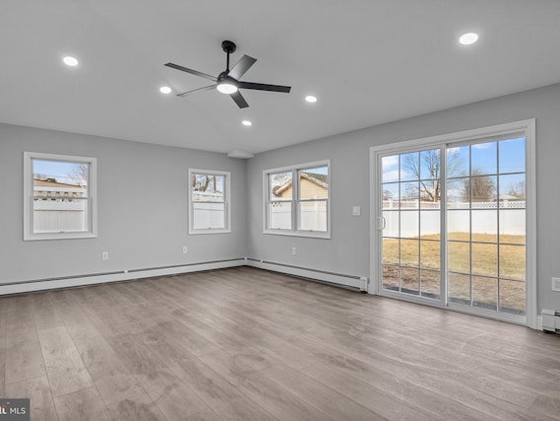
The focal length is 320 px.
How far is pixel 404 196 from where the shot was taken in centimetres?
470

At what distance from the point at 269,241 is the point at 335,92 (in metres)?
3.72

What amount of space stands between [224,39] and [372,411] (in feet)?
10.7

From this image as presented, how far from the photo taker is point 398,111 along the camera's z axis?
4389mm

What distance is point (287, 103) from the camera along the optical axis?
4482mm

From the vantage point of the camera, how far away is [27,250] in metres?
4.89

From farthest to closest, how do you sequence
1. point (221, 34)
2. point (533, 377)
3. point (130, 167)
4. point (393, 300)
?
1. point (130, 167)
2. point (393, 300)
3. point (221, 34)
4. point (533, 377)

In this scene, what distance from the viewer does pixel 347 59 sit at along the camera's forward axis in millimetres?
3307

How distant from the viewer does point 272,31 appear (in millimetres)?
2862

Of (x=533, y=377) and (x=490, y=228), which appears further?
(x=490, y=228)

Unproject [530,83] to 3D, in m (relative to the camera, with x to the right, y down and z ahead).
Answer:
(2.66, -1.35, 3.40)

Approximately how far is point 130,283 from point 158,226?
3.91 feet

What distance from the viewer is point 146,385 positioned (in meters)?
2.27

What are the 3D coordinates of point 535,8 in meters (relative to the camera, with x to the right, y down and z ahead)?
(1.92, -1.51, 2.40)

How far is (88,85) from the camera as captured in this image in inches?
153

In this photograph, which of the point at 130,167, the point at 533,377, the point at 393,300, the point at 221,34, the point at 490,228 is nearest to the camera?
the point at 533,377

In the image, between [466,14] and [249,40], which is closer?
[466,14]

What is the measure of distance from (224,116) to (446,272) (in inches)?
157

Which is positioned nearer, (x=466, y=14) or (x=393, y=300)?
(x=466, y=14)

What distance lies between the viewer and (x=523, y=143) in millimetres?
3664

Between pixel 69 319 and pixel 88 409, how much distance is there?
6.93 ft

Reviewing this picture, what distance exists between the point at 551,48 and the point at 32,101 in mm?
5765

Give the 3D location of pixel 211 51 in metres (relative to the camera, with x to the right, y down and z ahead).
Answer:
(-0.70, -1.61, 3.23)
